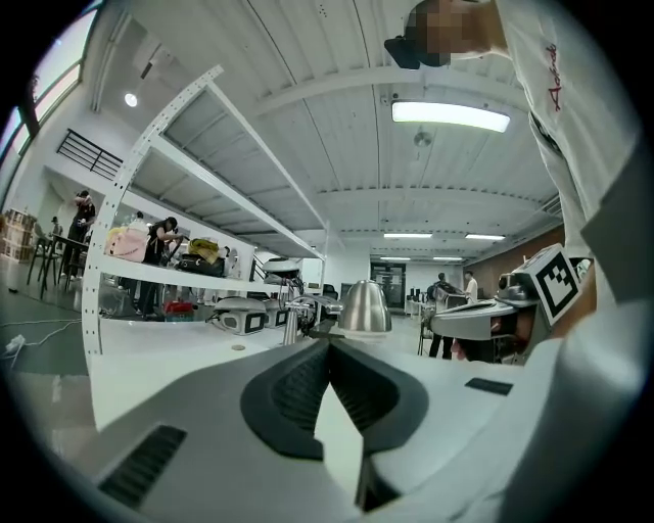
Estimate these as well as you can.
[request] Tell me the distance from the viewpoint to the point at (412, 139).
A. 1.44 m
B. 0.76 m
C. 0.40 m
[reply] A
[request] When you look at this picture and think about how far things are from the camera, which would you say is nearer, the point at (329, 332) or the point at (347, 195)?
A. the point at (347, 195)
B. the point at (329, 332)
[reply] B
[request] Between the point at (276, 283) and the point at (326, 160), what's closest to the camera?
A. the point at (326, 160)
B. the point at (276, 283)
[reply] B
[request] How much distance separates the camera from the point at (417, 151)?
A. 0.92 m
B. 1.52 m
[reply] B
